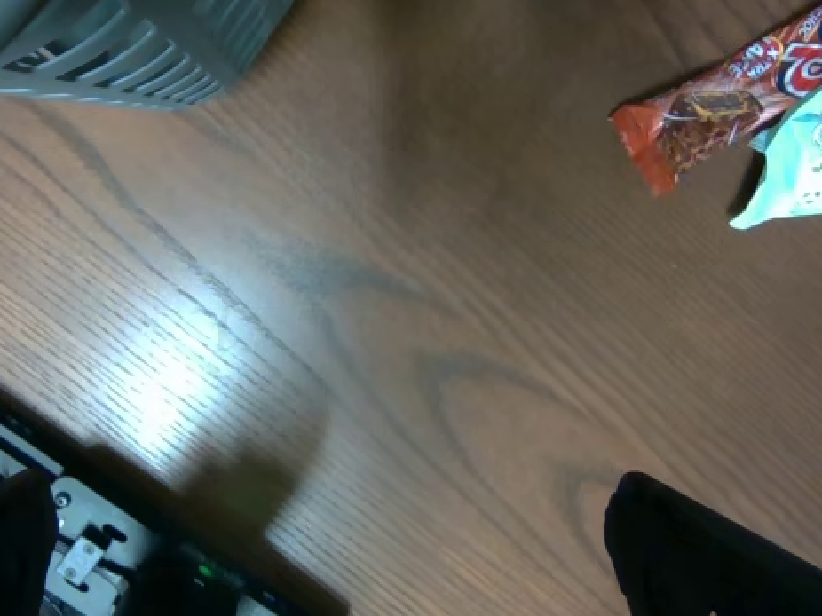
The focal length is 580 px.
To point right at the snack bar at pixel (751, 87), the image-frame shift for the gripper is up.
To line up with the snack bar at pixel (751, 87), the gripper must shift right.
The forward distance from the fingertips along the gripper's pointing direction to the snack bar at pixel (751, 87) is 0.251 m.
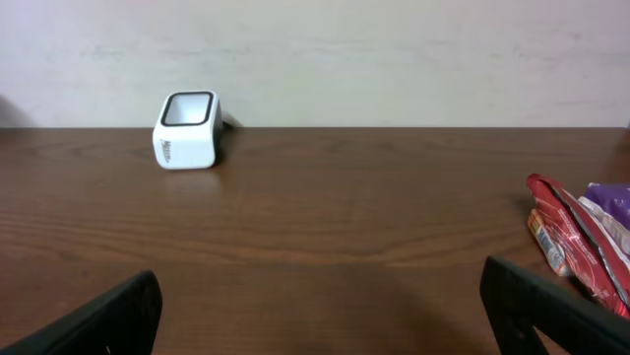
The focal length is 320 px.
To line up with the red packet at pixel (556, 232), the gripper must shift right.
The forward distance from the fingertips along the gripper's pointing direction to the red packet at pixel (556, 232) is 0.187 m.
